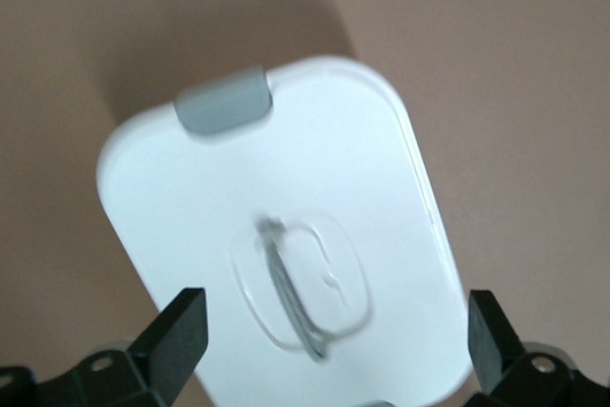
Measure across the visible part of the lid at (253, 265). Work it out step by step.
Physical size ≈ 23.2 cm
Endpoints: (154, 298), (435, 206)
Size in the image = sqrt((435 - 154)^2 + (298 - 206)^2) = 296 px
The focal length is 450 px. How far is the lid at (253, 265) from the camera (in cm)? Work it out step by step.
Distance from the camera = focal length * physical size / size in the image = 450 * 23.2 / 296 = 35.3 cm
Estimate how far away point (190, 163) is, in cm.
31.1
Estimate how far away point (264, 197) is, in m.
0.33
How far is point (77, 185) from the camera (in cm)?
46.5
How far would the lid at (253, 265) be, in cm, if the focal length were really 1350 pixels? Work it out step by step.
Distance from the camera = focal length * physical size / size in the image = 1350 * 23.2 / 296 = 105.8 cm
